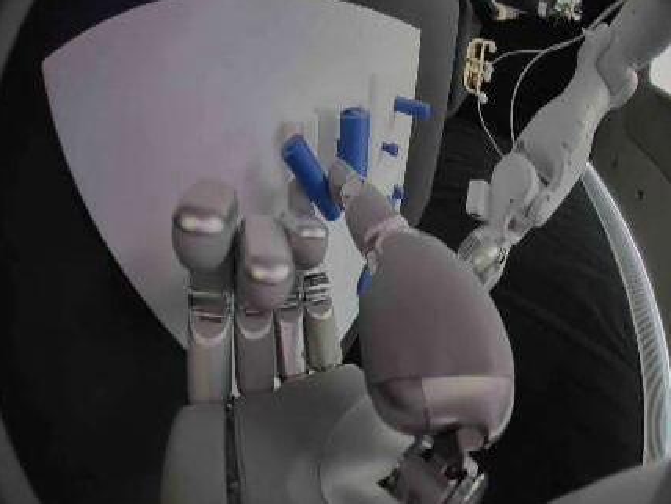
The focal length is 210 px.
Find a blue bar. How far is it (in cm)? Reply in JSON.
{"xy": [355, 121], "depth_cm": 14.0}
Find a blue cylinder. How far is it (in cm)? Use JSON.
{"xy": [295, 151], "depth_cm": 11.7}
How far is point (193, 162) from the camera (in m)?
0.09
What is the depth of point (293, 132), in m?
0.13
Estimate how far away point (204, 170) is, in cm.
9.1
